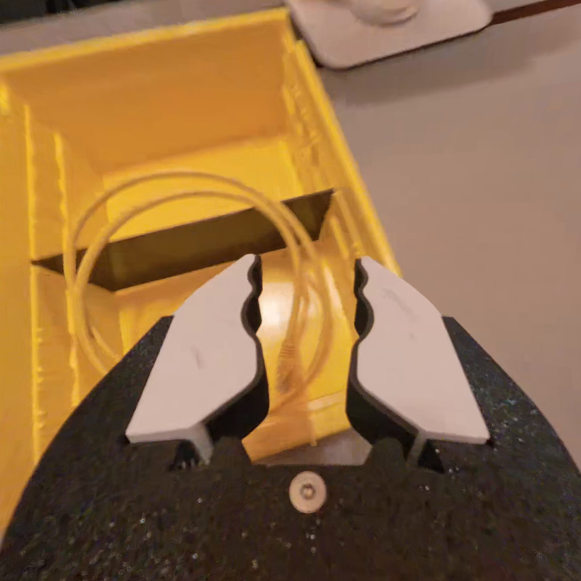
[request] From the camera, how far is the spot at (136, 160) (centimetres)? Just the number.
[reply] 30
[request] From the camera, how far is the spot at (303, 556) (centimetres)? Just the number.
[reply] 4
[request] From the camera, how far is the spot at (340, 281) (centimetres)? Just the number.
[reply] 25
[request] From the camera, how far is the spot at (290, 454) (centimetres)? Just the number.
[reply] 23
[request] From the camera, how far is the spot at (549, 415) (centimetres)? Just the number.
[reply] 23
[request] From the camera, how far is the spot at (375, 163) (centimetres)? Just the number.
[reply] 30
